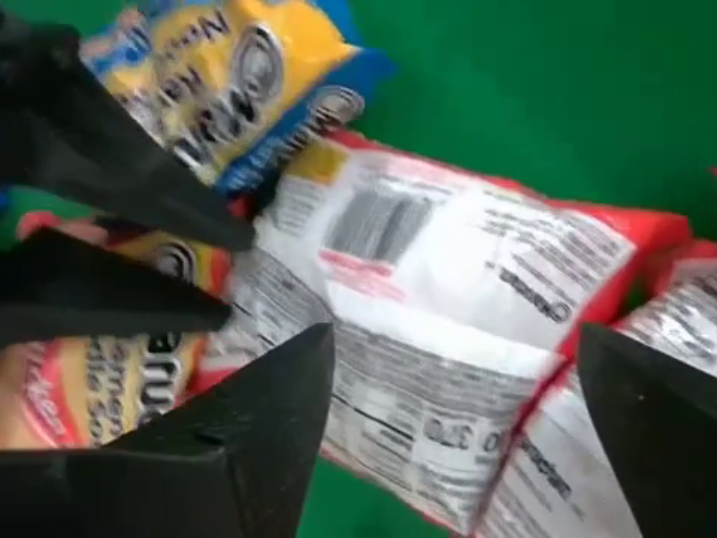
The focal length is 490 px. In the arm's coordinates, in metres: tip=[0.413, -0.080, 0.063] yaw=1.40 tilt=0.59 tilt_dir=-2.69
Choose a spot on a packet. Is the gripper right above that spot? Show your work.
Packet: pixel (456, 269)
Going straight down, the gripper lands at: (488, 347)
Offset right in the image ≈ -0.008 m
Offset up in the image ≈ 0.020 m
Image right, in the arm's axes = (cos(yaw), sin(yaw)) = (cos(1.40), sin(1.40)) = (0.170, 0.985)
Image up, in the arm's axes = (-sin(yaw), cos(yaw)) = (-0.985, 0.170)
Move = offset right × image right + offset up × image up = -0.008 × (0.170, 0.985) + 0.020 × (-0.985, 0.170) = (-0.021, -0.004) m
New position = tip + move = (0.413, -0.080) + (-0.021, -0.004) = (0.392, -0.084) m
Distance to move = √((-0.021)² + (-0.004)²) = 0.021 m
Lined up (within 0.02 m)? 0.021 ≥ 0.02, so no
